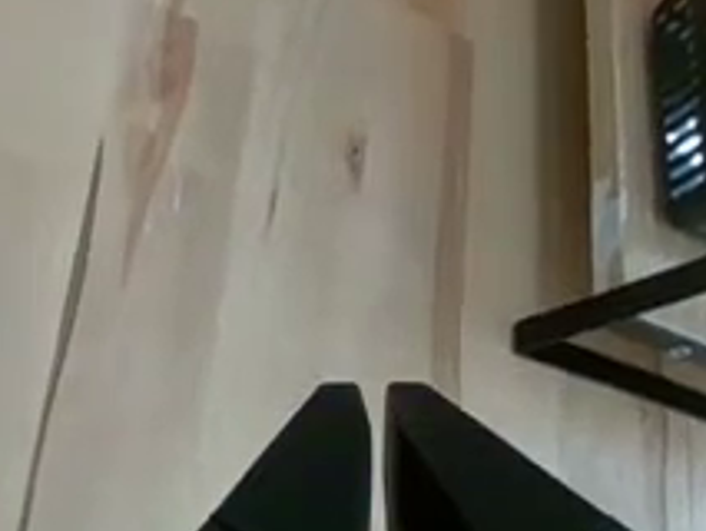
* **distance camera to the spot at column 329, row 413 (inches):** 3.8
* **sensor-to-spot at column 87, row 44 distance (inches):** 11.7
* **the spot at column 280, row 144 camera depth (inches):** 13.0
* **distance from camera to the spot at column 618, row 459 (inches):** 15.0
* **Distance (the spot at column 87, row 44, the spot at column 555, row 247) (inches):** 7.3
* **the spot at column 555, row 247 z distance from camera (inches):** 15.6
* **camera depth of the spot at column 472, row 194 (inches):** 14.8
